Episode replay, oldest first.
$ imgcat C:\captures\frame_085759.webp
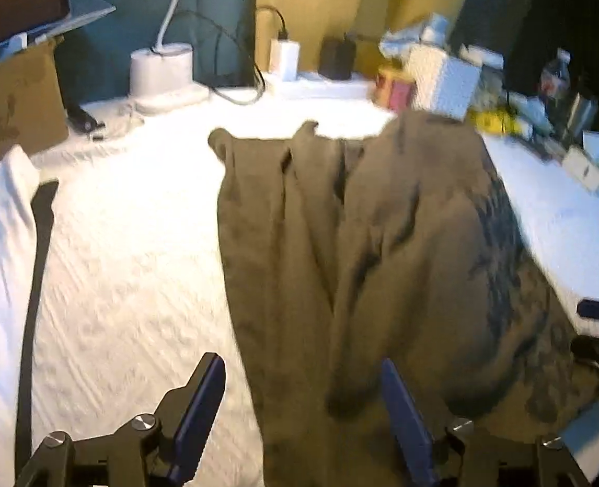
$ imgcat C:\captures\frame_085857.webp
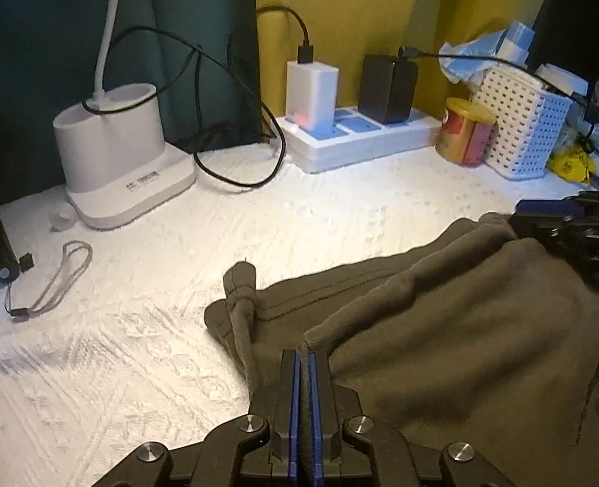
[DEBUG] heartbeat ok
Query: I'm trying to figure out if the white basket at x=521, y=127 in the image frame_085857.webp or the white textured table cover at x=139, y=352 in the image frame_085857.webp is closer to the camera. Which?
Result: The white textured table cover
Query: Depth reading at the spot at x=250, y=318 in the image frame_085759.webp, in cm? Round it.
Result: 17 centimeters
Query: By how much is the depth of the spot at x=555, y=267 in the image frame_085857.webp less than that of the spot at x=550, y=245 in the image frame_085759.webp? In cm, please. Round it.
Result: 12 centimeters
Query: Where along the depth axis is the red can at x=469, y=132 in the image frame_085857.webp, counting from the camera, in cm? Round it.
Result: 28 centimeters
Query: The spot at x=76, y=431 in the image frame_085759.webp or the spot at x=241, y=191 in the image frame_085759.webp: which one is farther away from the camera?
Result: The spot at x=241, y=191 in the image frame_085759.webp
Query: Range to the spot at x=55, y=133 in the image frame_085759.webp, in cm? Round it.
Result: 28 centimeters
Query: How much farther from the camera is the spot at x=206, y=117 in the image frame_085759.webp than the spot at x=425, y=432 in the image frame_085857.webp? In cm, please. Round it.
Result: 24 centimeters
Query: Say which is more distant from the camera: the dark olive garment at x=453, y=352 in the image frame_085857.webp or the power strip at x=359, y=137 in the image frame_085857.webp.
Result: The power strip
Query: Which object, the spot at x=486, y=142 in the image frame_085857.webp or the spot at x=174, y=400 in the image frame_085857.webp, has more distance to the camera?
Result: The spot at x=486, y=142 in the image frame_085857.webp
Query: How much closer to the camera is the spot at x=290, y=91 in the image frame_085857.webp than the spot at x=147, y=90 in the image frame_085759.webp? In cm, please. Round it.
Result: 9 centimeters
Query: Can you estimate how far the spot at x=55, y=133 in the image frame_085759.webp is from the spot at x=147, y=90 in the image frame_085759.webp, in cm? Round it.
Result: 13 centimeters
